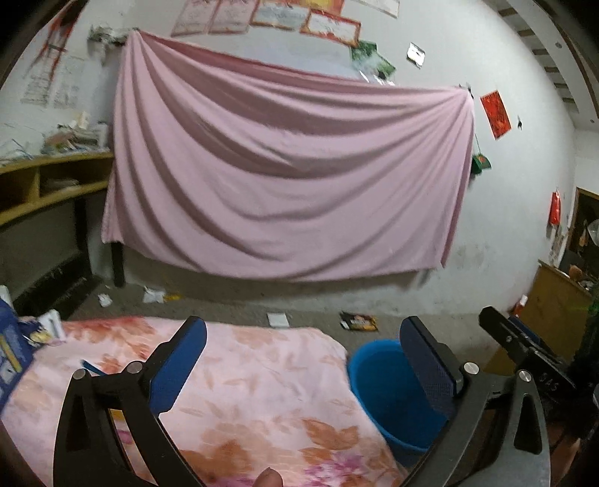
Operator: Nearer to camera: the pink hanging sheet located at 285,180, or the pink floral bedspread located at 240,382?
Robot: pink floral bedspread
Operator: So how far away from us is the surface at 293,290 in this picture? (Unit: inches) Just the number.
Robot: 47.4
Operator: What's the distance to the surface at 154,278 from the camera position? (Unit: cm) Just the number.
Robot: 104.9
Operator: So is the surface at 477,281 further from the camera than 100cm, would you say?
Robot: Yes.
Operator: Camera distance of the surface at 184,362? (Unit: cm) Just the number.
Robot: 8.0
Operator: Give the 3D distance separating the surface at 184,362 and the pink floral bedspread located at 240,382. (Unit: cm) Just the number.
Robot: 19.4
